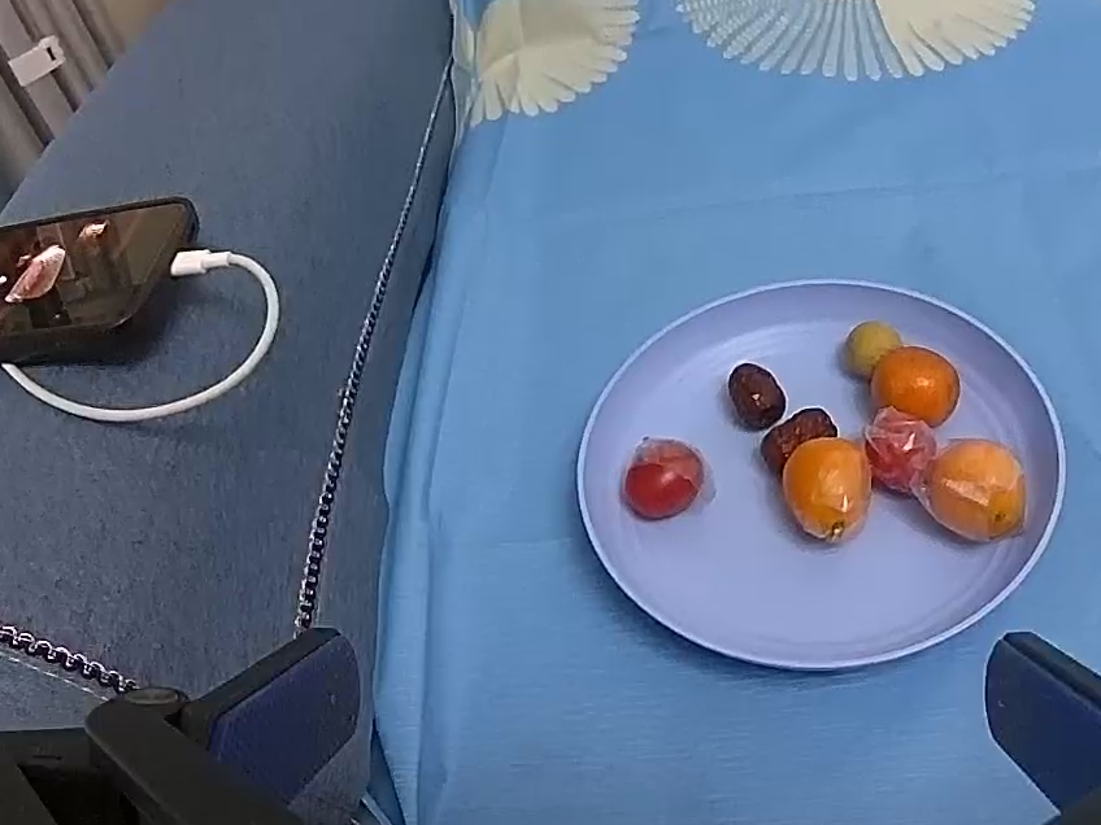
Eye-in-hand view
Judging by true size rather than image size, which is smaller: the pale lilac plate seen at x=725, y=572 or the small orange fruit seen at x=978, y=479?
Answer:
small orange fruit
Which way along the image's horizontal axis does the small orange fruit seen at x=978, y=479 need to go to meet the pale lilac plate seen at x=725, y=572? Reply with left or right.
Answer:
left
